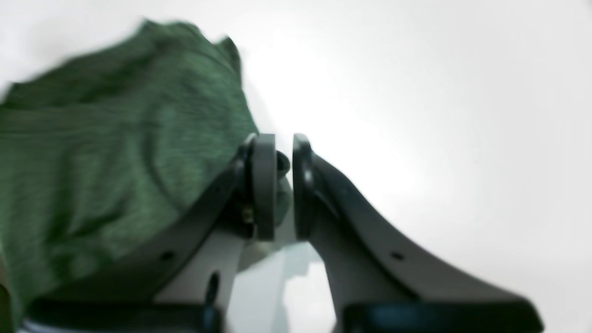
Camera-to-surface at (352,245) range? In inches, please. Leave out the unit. 2.6
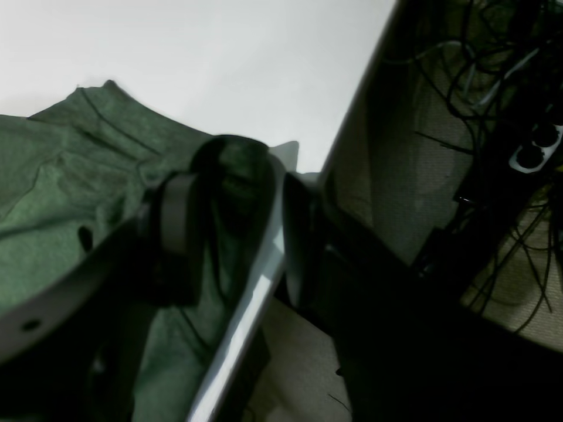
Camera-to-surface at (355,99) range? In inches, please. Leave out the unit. 5.6
